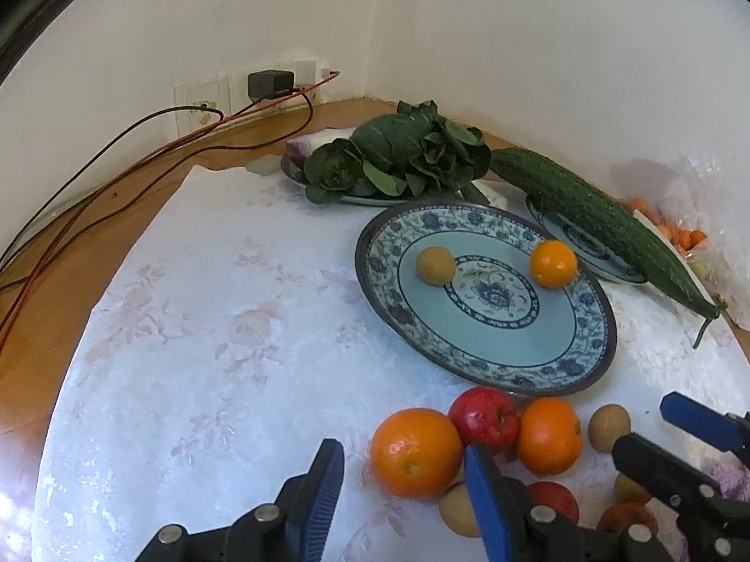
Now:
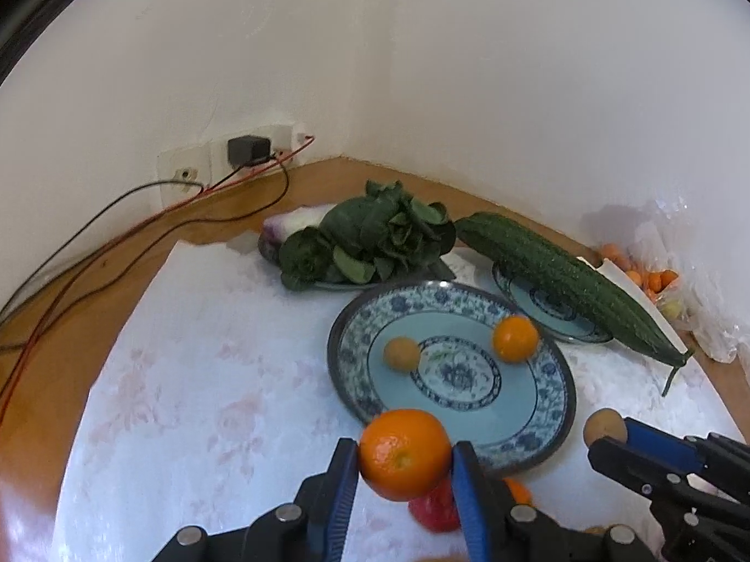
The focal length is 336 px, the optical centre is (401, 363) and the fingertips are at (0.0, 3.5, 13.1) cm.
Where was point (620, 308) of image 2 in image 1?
[656, 250]
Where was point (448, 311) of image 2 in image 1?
[482, 233]
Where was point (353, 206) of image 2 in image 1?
[386, 121]
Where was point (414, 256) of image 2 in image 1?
[447, 177]
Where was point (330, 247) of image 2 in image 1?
[360, 161]
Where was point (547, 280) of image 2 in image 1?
[584, 214]
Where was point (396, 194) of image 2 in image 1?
[430, 114]
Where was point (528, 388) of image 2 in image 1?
[567, 315]
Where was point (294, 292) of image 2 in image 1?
[319, 205]
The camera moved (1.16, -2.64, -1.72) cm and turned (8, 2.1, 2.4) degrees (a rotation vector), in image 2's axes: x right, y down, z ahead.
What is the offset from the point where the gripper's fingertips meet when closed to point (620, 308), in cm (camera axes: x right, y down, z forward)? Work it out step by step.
Match in image 1: (656, 250)
Lens distortion: too large to triangulate
Depth: about 26.2 cm
Right of the camera: about 20.4 cm
Down from the camera: about -5.1 cm
Offset = (right, down, depth) - fingertips = (20.4, -5.1, 26.2) - (0.0, 3.5, 13.1) = (20.4, -8.6, 13.1) cm
Between the fingers? no
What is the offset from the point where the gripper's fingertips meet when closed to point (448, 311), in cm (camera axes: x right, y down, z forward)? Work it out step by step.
Match in image 1: (482, 233)
Lens distortion: too large to triangulate
Depth: about 27.5 cm
Right of the camera = (x - centre x) * depth / focal length = (448 - 401) * 27.5 / 336 = 3.8 cm
Down from the camera = (y - centre y) * depth / focal length = (311 - 363) * 27.5 / 336 = -4.3 cm
Offset = (right, down, depth) - fingertips = (3.8, -4.3, 27.5) - (0.0, 3.5, 13.1) = (3.8, -7.8, 14.4) cm
Between the fingers? no
